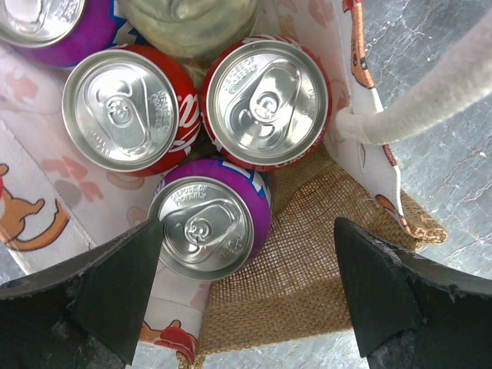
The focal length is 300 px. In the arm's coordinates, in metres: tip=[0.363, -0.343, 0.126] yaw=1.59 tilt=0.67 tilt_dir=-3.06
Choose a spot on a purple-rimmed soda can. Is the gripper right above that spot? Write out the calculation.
Purple-rimmed soda can: pixel (211, 205)
Spot straight below the gripper: (245, 222)
Gap right in the image: about -0.016 m
Gap up in the image: about 0.009 m
Image right, in the arm's axes = (cos(yaw), sin(yaw)) = (cos(1.59), sin(1.59)) = (-0.019, 1.000)
Image up, in the arm's axes = (-sin(yaw), cos(yaw)) = (-1.000, -0.019)
Move = gap right * image right + gap up * image up = -0.016 * (-0.019, 1.000) + 0.009 * (-1.000, -0.019) = (-0.009, -0.016) m
New position = tip + move = (0.363, -0.343) + (-0.009, -0.016) = (0.354, -0.359) m
Length of the move = sqrt((-0.009)^2 + (-0.016)^2) = 0.018 m
Lined up (within 0.02 m)? 0.018 < 0.02, so yes
